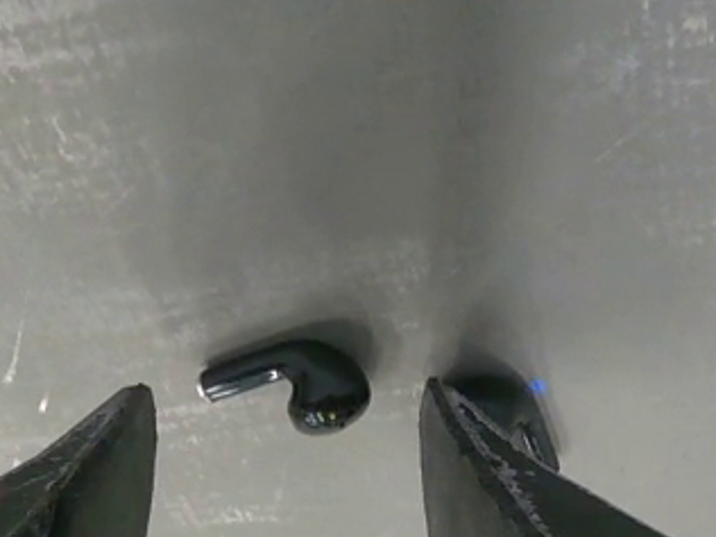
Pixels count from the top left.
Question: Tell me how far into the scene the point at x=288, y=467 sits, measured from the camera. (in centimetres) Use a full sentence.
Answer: The point at x=288, y=467 lies at roughly 18.1 centimetres from the camera.

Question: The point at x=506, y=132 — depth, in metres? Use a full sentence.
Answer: The distance between the lens and the point at x=506, y=132 is 0.131 metres.

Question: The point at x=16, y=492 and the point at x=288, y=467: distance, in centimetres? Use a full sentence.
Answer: The actual distance between the point at x=16, y=492 and the point at x=288, y=467 is close to 9.2 centimetres.

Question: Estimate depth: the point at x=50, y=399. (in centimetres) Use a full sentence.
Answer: The distance from the camera to the point at x=50, y=399 is 17.4 centimetres.

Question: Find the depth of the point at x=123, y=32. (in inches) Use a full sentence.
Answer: The point at x=123, y=32 sits 4.9 inches from the camera.

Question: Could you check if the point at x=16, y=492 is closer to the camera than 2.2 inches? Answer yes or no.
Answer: no

